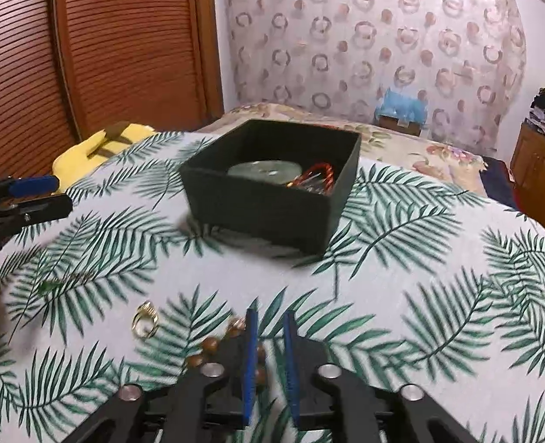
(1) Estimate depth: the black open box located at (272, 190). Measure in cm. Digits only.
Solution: 18.0
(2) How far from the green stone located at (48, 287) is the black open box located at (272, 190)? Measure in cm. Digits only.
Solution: 23.1
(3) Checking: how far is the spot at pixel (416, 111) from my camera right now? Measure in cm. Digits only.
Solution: 161.3
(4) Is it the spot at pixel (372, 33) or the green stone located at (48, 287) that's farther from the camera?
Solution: spot at pixel (372, 33)
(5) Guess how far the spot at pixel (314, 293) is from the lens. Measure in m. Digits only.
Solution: 0.174
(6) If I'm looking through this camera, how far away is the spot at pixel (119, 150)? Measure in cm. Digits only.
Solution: 64.1
